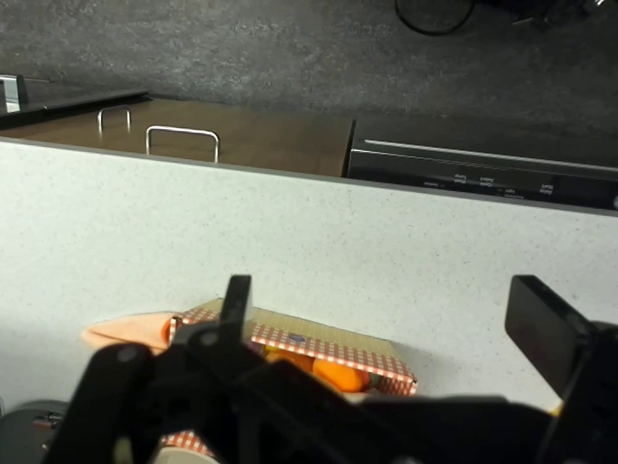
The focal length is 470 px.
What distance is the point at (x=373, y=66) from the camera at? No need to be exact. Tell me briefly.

The point at (x=373, y=66) lies at roughly 132 centimetres from the camera.

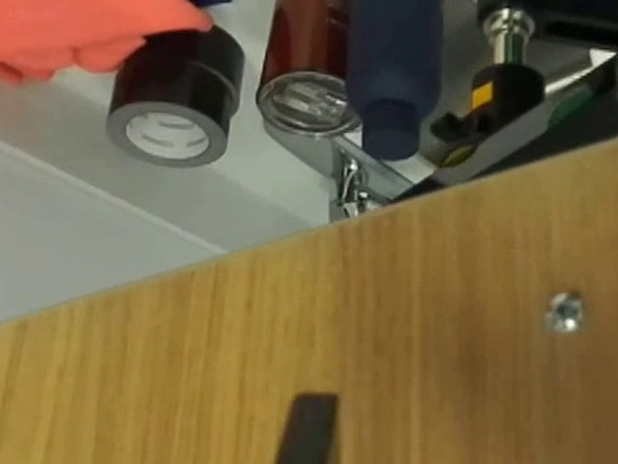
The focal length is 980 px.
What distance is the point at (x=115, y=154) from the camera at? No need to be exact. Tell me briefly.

The point at (x=115, y=154) lies at roughly 108 centimetres from the camera.

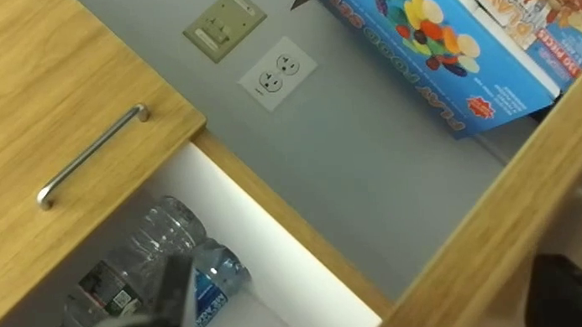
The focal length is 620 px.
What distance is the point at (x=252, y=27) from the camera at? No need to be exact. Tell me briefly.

The point at (x=252, y=27) lies at roughly 93 centimetres from the camera.

